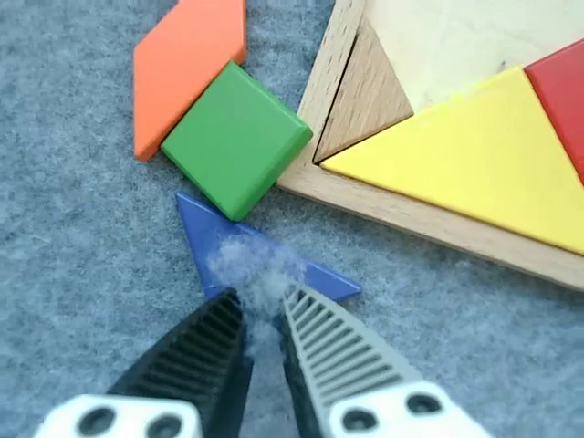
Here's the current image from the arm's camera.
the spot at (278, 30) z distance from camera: 0.136 metres
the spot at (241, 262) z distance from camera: 0.121 metres
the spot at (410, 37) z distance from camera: 0.133 metres
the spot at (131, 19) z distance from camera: 0.138 metres
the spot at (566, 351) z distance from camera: 0.128 metres
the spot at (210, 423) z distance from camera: 0.077 metres
